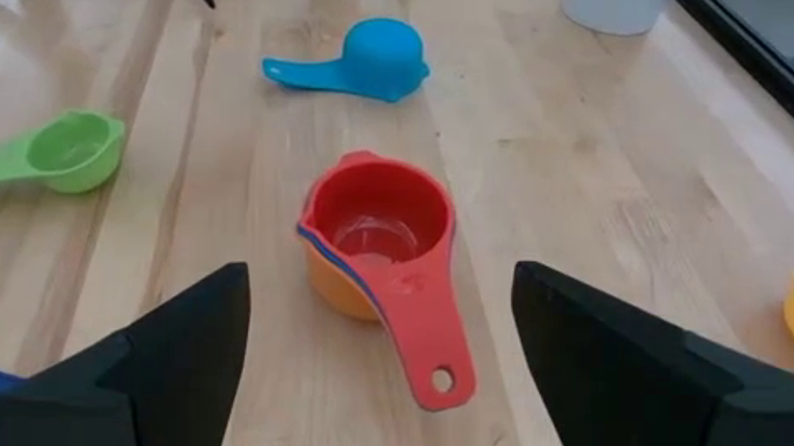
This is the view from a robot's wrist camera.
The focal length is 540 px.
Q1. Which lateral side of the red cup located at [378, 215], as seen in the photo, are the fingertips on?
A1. Left.

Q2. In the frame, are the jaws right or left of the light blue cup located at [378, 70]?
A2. Left.

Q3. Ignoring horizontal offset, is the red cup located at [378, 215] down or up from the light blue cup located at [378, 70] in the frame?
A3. Down.

